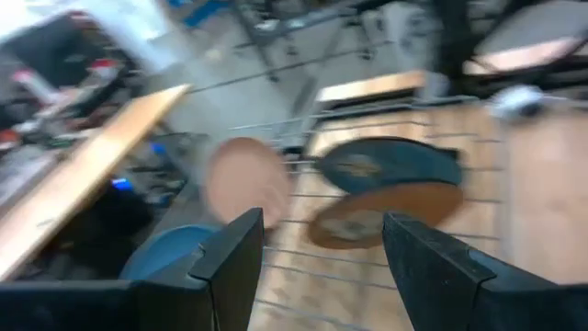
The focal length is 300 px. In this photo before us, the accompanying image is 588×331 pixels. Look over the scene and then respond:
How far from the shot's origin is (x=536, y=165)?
1.618 feet

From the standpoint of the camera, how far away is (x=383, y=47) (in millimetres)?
2764

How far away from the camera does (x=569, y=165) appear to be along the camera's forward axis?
18.52 inches

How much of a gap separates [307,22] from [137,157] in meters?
2.393

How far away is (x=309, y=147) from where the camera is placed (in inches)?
31.34

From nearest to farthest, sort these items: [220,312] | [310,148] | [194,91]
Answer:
[220,312]
[310,148]
[194,91]

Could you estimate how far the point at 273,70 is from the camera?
10.947 ft

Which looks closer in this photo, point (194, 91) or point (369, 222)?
point (369, 222)

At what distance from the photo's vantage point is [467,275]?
0.061 metres

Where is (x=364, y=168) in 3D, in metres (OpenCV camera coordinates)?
(0.094, 0.000, 0.415)

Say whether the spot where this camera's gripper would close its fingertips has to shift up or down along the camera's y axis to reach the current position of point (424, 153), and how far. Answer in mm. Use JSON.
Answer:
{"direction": "up", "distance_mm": 37}

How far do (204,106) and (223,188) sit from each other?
3427mm

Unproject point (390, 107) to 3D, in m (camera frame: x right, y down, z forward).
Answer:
(0.241, -0.157, 0.762)

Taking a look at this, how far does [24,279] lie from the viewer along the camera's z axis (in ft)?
5.331

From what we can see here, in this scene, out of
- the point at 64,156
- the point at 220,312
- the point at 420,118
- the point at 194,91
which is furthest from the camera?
the point at 194,91

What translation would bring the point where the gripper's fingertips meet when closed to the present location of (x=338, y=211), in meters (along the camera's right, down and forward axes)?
(0.045, 0.038, 0.282)

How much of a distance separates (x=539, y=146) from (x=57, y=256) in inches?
90.32

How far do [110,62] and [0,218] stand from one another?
1.448 meters

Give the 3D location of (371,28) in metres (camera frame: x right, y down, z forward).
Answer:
(0.753, -1.405, 2.981)

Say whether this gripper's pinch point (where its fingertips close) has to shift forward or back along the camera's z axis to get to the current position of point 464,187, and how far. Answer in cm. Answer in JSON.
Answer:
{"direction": "forward", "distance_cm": 23.8}

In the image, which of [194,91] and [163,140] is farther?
[194,91]

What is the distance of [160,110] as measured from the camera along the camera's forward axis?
6.196 ft

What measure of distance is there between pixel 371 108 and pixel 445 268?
766 mm

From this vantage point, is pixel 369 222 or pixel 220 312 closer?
pixel 220 312

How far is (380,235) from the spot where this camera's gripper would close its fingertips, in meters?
0.372

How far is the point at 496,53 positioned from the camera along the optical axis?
71.8cm

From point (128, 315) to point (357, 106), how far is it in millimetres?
837
